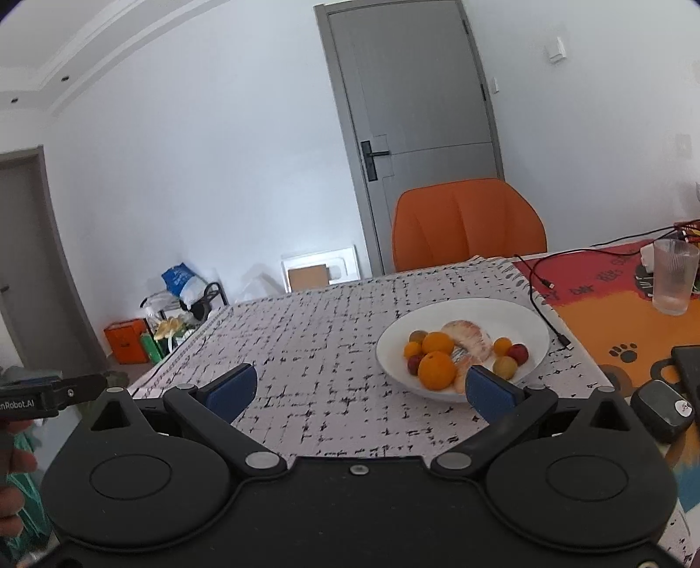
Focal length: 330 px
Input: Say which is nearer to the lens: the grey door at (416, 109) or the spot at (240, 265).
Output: Should be the grey door at (416, 109).
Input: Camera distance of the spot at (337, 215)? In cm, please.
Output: Somewhere near 187.3 cm.
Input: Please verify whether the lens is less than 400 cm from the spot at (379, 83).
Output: Yes
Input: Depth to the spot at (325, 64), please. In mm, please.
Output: About 1546 mm.
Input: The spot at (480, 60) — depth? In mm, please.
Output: The spot at (480, 60) sits about 1462 mm away.
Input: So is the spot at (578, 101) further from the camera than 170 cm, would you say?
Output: No
